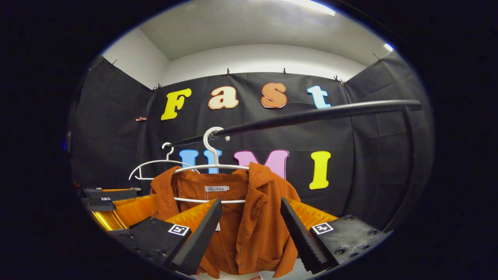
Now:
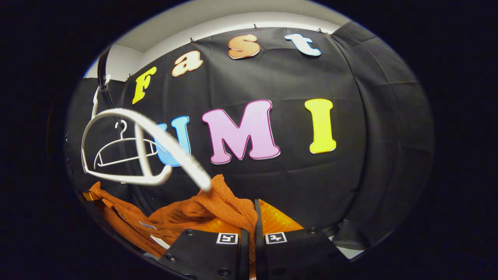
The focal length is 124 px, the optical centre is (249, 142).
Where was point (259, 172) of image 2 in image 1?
hidden
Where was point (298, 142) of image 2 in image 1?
[302, 181]
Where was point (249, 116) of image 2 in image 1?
[271, 161]
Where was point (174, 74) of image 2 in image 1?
[211, 106]
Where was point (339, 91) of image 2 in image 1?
[337, 145]
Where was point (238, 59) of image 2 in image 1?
[268, 108]
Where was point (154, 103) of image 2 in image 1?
[187, 128]
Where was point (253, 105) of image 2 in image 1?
[275, 152]
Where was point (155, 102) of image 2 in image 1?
[189, 127]
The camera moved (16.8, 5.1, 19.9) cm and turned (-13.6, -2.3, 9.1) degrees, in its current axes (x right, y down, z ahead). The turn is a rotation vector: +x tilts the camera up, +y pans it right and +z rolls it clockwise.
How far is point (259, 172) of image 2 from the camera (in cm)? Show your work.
In image 1: hidden, so can't triangulate
Estimated depth ≈ 56.9 cm
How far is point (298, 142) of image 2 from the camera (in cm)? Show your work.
In image 1: (302, 181)
Lens distortion: too large to triangulate
Estimated depth ≈ 53.6 cm
